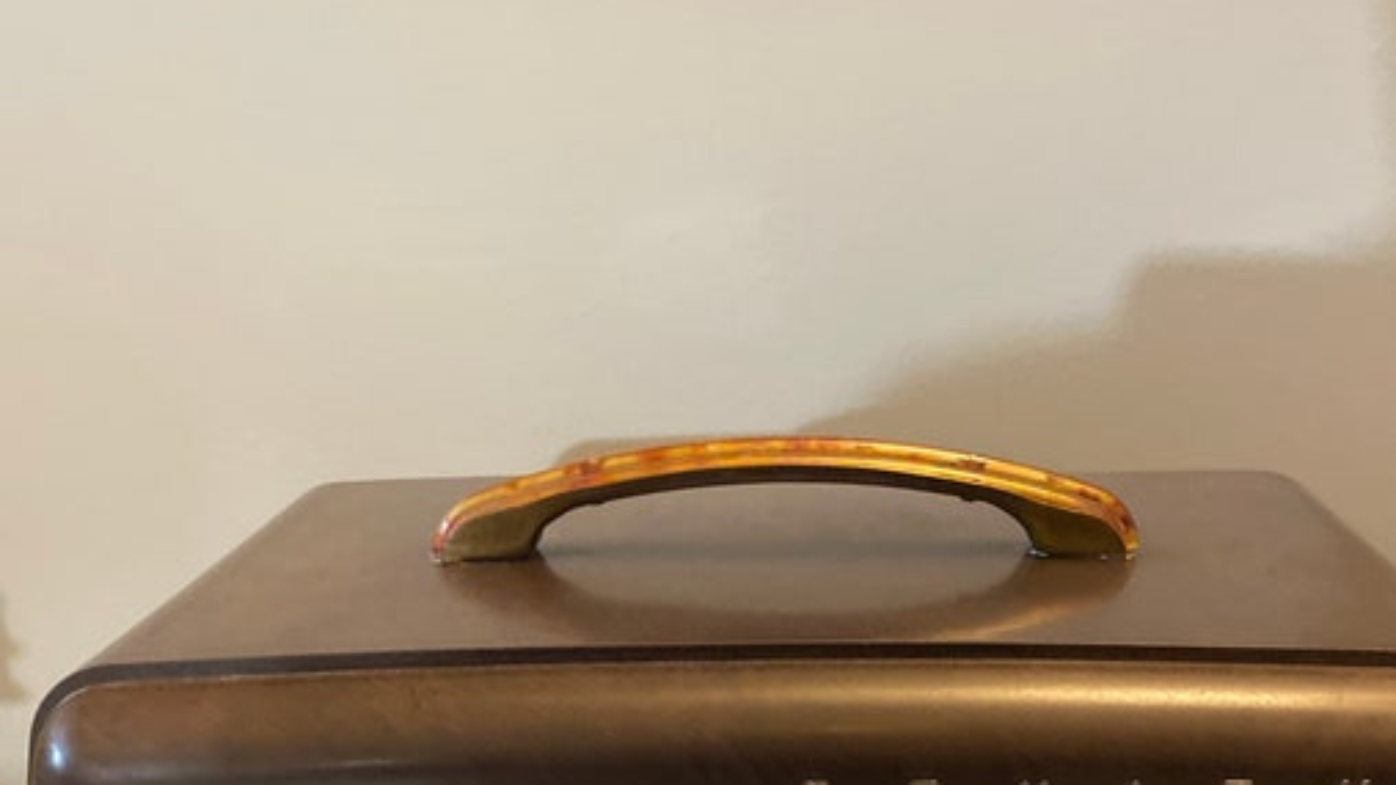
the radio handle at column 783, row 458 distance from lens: 590 mm.
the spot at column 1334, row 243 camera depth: 798 mm.
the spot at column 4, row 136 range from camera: 805 mm.
